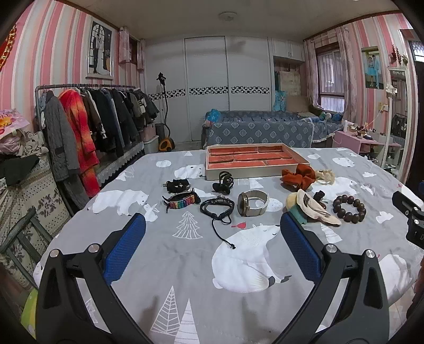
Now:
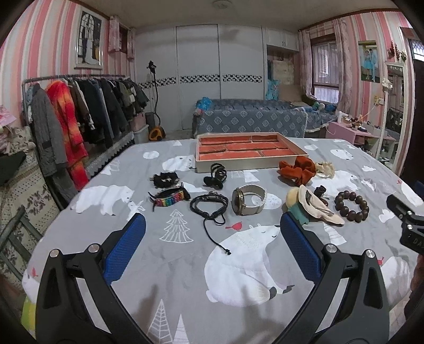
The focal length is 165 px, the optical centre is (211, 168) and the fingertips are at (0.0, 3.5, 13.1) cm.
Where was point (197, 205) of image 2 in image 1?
[206, 208]
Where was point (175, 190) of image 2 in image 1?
[187, 194]
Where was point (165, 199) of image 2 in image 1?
[177, 202]
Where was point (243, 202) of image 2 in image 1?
[247, 204]
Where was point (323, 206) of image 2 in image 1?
[321, 208]
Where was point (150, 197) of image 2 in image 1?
[163, 201]
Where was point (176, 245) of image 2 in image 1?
[187, 241]
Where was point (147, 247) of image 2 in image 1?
[161, 242]
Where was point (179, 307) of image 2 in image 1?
[187, 292]
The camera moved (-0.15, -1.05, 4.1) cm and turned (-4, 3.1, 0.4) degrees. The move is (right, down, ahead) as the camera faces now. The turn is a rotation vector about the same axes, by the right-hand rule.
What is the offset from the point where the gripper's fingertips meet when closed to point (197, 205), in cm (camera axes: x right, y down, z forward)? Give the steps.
Match in image 1: (206, 208)
Lens distortion: small
Without the rotation = (206, 208) rotated by (4, -3.1, -0.4) degrees = (197, 196)
Shift in y = 196 − 205 = -9 px, too small to triangulate
Estimated depth ≈ 31.5 cm
Right of the camera ≈ -2.8 cm
Down from the camera ≈ 7.3 cm
From the fingertips = (right, down, depth) − fingertips = (-2.8, 7.3, 31.5) − (0.0, 3.5, 13.1) = (-2.8, 3.8, 18.4) cm
Between the fingers? no
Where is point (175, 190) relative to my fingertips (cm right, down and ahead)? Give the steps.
Match in image 1: (187, 194)
Lens distortion: small
Without the rotation = (187, 194) rotated by (4, -3.1, -0.4) degrees = (178, 183)
Shift in y = 183 − 190 = -7 px, too small to triangulate
Estimated depth ≈ 33.5 cm
Right of the camera ≈ -7.5 cm
Down from the camera ≈ 4.5 cm
From the fingertips = (right, down, depth) − fingertips = (-7.5, 4.5, 33.5) − (0.0, 3.5, 13.1) = (-7.5, 1.0, 20.4) cm
Between the fingers? no
